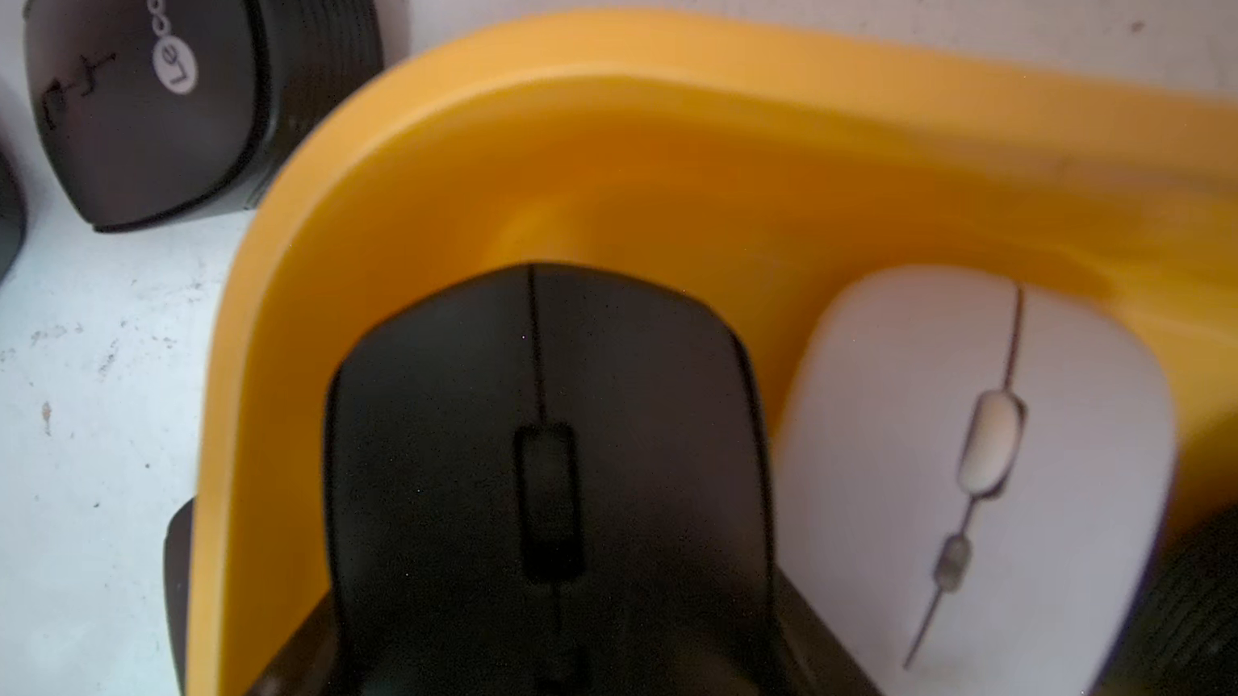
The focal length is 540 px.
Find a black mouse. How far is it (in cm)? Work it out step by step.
Location: (494, 565)
Opposite edges: (327, 519), (769, 515)
Apparent span = sqrt((769 - 327)**2 + (519 - 515)**2) = 442 px
Physical span ~ 5.8 cm
Depth = focal length * physical span / apparent span = 540 * 5.8 / 442 = 7.1 cm
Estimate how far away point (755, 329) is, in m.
0.12
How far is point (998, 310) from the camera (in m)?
0.09
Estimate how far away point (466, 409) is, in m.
0.07
